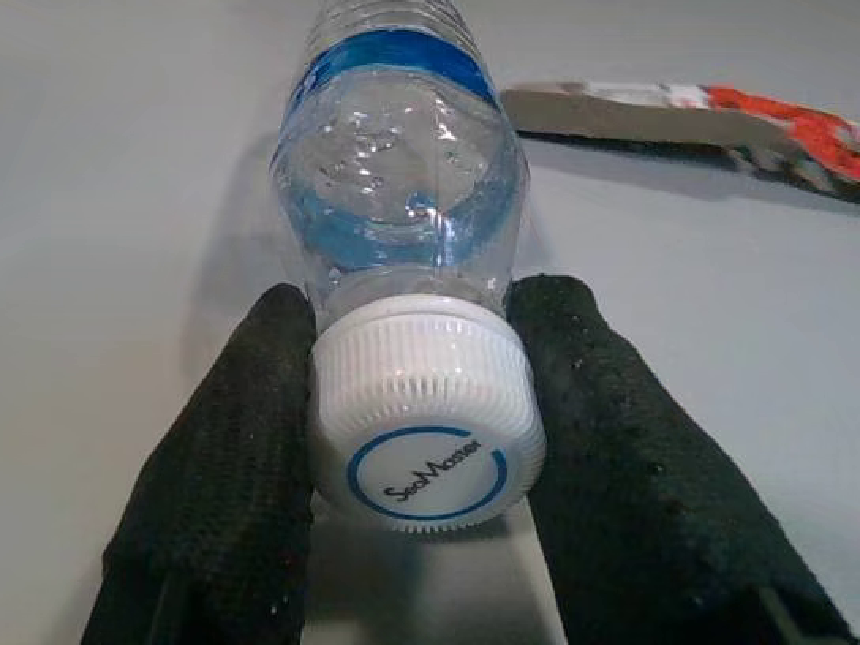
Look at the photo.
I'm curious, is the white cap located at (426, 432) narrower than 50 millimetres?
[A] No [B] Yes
B
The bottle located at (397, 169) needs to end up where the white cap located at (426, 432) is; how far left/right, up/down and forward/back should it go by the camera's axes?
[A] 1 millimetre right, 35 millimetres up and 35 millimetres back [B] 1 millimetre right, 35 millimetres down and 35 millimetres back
B
